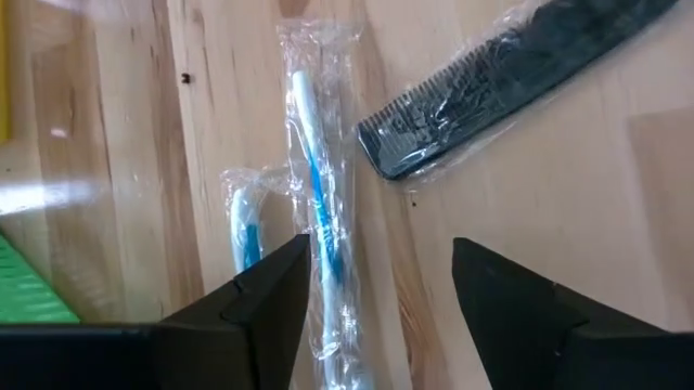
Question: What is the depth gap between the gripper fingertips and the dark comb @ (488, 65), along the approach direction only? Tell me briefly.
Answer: Estimated 6.1 centimeters.

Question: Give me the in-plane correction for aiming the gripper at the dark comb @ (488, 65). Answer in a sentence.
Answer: It needs 4.8 centimeters right and 5.8 centimeters up.

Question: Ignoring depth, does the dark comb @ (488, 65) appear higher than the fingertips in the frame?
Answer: Yes.

